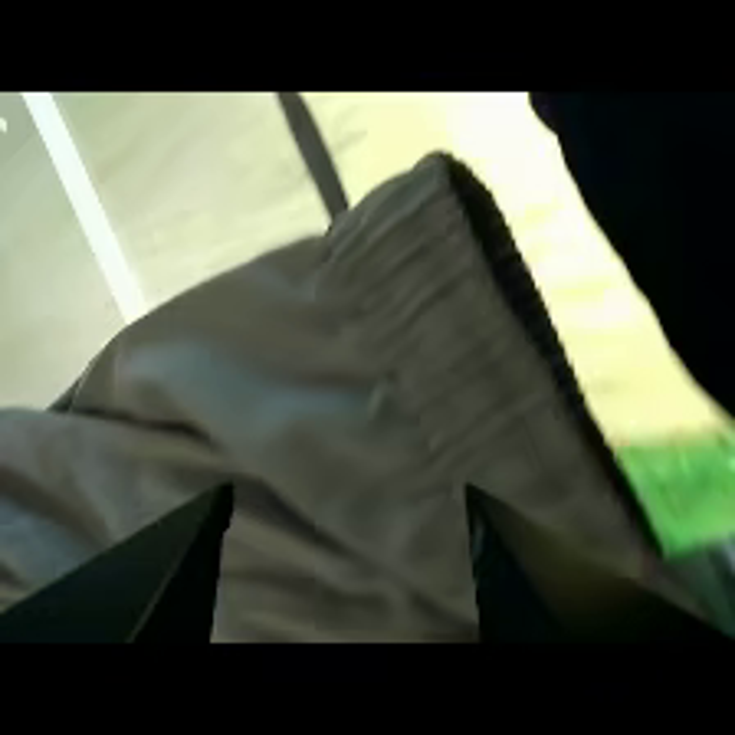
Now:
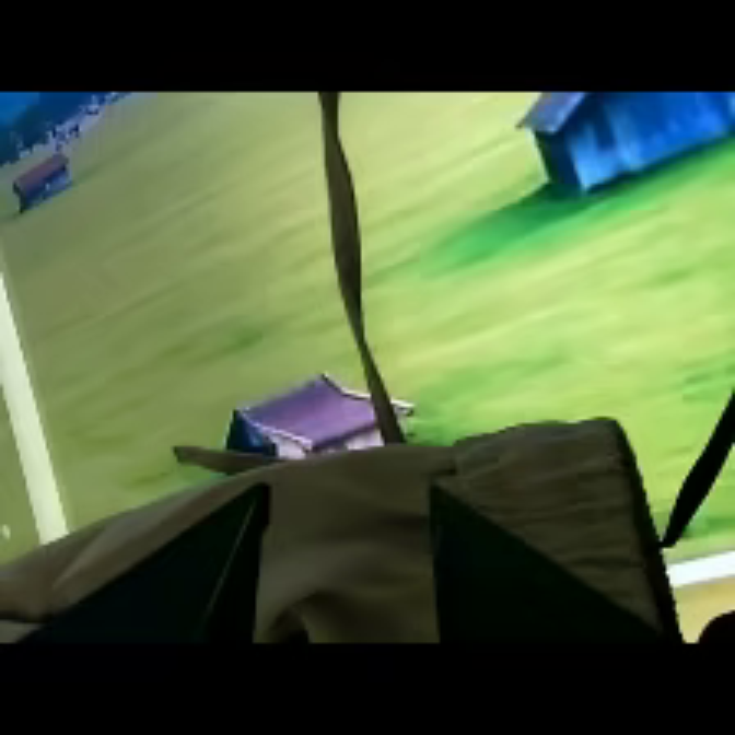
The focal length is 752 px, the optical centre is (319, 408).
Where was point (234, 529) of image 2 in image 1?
on the gripper
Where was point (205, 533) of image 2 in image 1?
on the gripper
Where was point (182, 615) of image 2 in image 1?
on the gripper
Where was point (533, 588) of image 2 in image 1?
on the gripper
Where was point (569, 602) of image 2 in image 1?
on the gripper
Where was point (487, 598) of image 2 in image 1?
on the gripper
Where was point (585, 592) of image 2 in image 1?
on the gripper
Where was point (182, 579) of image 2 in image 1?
on the gripper
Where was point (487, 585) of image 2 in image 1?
on the gripper
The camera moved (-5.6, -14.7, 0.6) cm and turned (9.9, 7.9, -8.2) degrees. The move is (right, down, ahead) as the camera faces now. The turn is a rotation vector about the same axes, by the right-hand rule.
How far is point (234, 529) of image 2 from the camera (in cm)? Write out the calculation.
Match in image 1: it moves with the camera, so can't triangulate
Estimated depth ≈ 14.0 cm
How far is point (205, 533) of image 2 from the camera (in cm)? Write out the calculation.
Match in image 1: it moves with the camera, so can't triangulate
Estimated depth ≈ 13.8 cm
